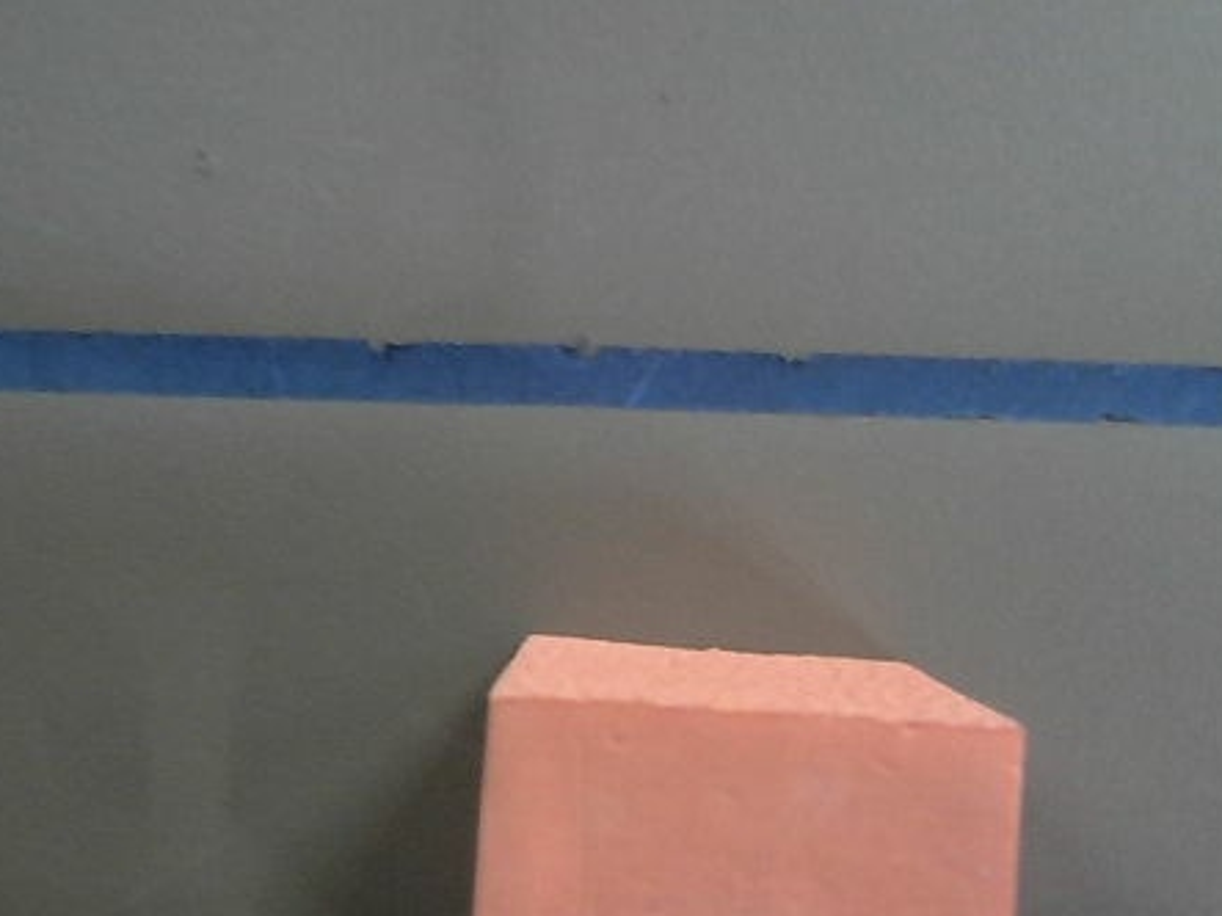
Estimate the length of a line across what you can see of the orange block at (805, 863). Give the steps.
Real span ≈ 5.8 cm
Edge pixels: (480, 840), (1014, 878)
Span in pixels = √((1014 - 480)² + (878 - 840)²) = 535 px
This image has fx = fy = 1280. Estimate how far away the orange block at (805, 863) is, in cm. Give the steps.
Depth = focal length × real span / span in pixels = 1280 × 5.8 / 535 = 13.9 cm
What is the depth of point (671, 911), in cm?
13.8
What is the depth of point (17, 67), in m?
0.204
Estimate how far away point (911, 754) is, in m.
0.141
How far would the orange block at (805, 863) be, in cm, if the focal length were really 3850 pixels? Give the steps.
Depth = focal length × real span / span in pixels = 3850 × 5.8 / 535 = 41.7 cm
